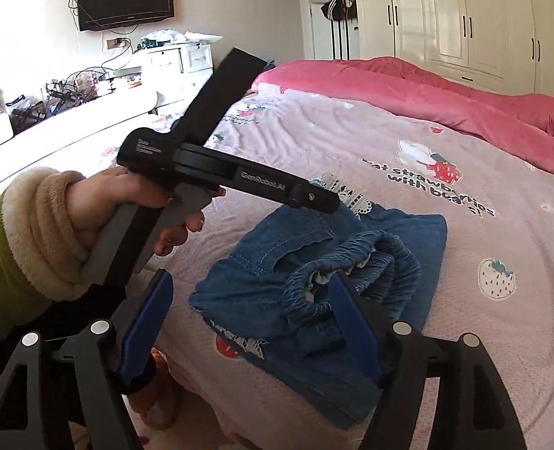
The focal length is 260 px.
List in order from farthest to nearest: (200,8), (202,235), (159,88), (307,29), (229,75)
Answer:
(307,29)
(200,8)
(159,88)
(202,235)
(229,75)

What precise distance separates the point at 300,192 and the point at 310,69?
3.347 feet

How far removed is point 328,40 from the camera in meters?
2.82

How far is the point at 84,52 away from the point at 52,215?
5.905ft

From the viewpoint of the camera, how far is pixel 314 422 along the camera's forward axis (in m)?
0.15

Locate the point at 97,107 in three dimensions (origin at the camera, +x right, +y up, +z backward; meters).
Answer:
(-1.021, 0.672, -1.141)

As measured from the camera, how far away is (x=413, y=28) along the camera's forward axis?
177.3 centimetres

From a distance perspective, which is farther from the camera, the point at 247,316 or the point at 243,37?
the point at 243,37

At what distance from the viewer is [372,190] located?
376 millimetres

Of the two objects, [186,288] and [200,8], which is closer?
[186,288]

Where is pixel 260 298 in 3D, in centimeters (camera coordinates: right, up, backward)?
(-1.3, -6.2, -21.6)

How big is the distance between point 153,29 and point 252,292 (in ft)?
6.96

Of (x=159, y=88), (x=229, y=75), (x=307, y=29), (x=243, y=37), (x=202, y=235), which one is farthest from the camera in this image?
(x=307, y=29)

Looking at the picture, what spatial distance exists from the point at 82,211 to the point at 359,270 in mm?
214

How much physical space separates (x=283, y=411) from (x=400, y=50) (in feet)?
9.63

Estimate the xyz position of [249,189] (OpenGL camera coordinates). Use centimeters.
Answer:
(-1.7, 2.2, -16.1)

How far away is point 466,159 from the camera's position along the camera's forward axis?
1.458 ft

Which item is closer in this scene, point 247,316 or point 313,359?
point 313,359

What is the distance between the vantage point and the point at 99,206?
15.6 centimetres

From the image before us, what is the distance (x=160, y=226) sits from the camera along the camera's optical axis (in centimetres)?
18.3

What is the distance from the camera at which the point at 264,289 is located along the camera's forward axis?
0.22 meters

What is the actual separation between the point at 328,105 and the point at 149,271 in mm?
712

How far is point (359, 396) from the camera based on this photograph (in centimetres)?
15.0
